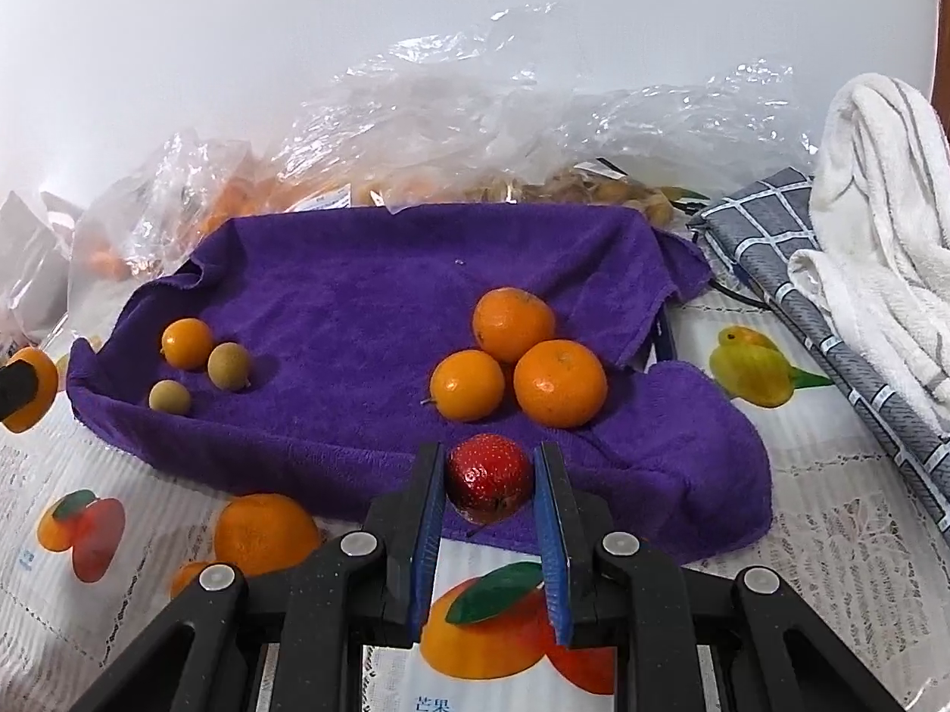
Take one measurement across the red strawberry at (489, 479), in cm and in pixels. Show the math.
Physical size ≈ 2.1 cm
Endpoints: (464, 441), (512, 513)
Size in pixels = √((512 − 464)² + (513 − 441)²) = 87 px
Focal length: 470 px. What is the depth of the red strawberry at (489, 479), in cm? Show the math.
Depth = focal length × physical size / size in pixels = 470 × 2.1 / 87 = 11.3 cm
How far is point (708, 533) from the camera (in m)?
0.146
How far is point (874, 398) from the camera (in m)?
0.165
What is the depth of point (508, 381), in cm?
21.9
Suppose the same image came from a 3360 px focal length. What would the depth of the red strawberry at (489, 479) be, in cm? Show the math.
Depth = focal length × physical size / size in pixels = 3360 × 2.1 / 87 = 81.1 cm
